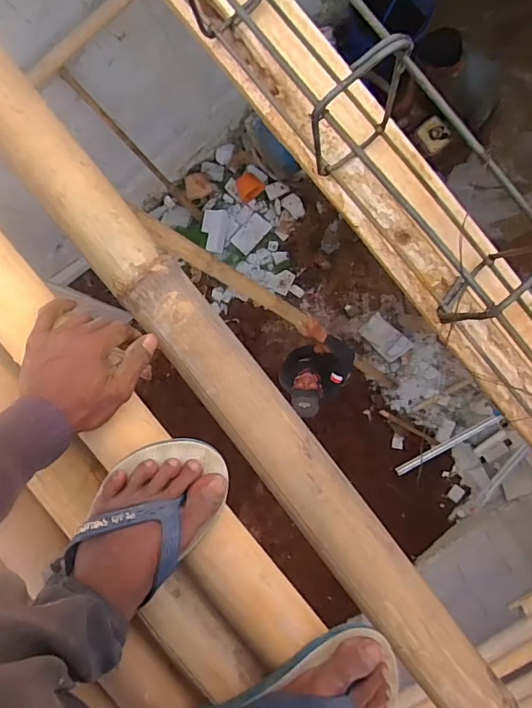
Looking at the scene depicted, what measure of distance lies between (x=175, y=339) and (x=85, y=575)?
270mm

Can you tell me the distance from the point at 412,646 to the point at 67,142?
741 millimetres

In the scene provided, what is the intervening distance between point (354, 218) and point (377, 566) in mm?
423

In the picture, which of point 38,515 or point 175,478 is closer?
point 175,478

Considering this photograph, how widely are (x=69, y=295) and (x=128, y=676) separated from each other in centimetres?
104.1

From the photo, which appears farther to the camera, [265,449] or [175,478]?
[265,449]

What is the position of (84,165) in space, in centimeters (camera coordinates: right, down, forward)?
(-21.9, -22.8, 58.5)

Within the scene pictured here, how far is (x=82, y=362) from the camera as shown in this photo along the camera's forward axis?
1.349 ft

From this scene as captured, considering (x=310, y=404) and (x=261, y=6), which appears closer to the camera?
(x=261, y=6)

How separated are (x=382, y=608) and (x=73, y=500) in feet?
1.262

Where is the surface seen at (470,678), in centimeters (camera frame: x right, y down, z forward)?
(24.7, 39.4, 58.4)

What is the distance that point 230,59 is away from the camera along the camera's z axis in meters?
0.580

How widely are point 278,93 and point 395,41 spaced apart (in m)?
0.235

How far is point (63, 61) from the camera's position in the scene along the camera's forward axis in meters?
2.318

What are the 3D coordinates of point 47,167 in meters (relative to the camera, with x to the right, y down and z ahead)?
(-0.258, -0.221, 0.571)

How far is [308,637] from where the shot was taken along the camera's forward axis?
1.524 ft

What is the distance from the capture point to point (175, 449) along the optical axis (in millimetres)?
436

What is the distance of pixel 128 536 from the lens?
0.413 m

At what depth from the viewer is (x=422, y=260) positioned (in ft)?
1.898

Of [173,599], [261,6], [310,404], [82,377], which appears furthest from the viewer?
[310,404]

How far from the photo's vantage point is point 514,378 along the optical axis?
1.902 ft

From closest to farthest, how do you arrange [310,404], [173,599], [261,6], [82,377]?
[82,377] < [173,599] < [261,6] < [310,404]

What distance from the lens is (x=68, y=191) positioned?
0.573 metres
